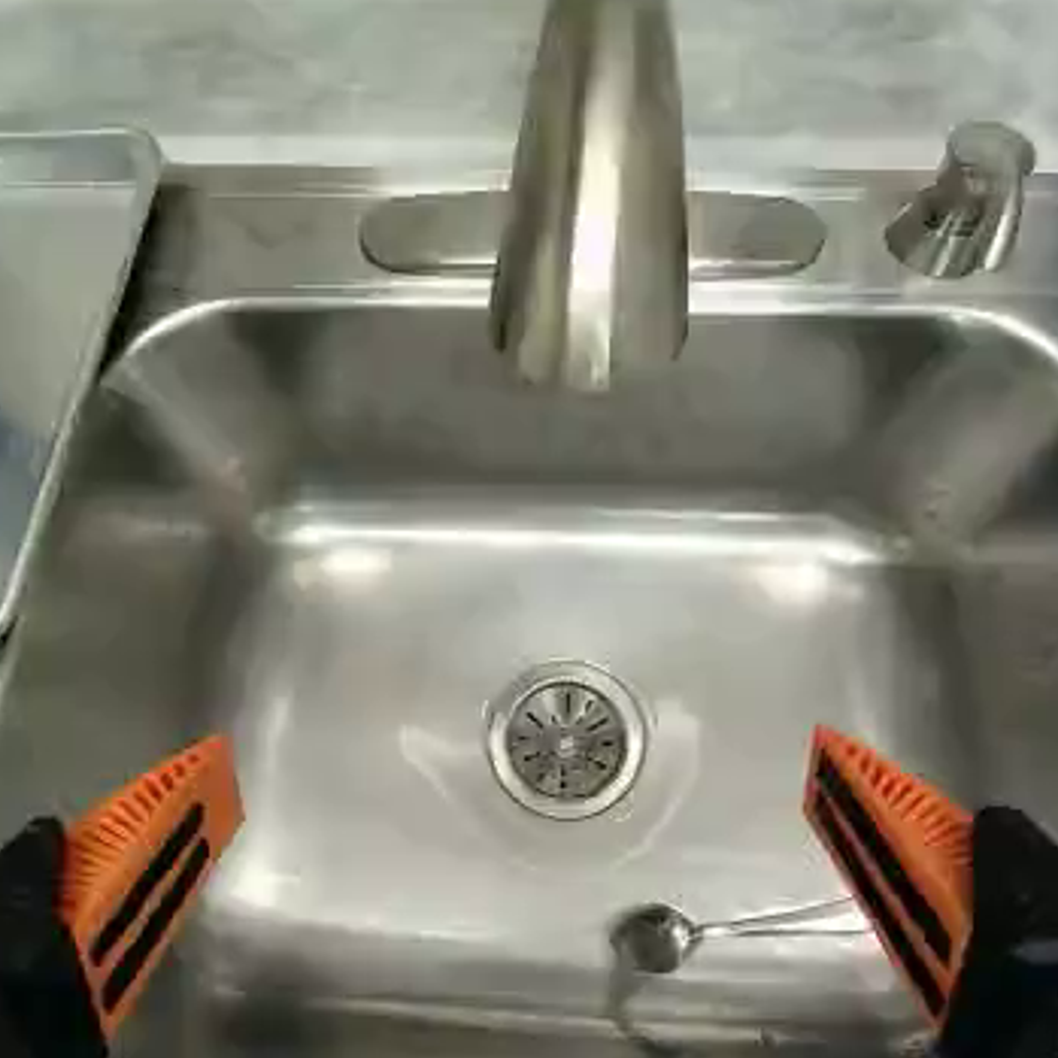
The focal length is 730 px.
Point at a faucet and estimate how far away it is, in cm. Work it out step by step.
Pixel: (592, 265)
Opposite edges: (525, 109), (680, 109)
Size in pixels = 680 - 525 = 155 px
Physical size ≈ 3.6 cm
Distance = focal length × physical size / size in pixels = 730 × 3.6 / 155 = 17.0 cm
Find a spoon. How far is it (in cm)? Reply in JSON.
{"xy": [653, 935], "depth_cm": 48.1}
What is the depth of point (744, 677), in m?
0.536
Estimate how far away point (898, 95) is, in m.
0.405
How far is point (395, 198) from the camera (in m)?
0.430
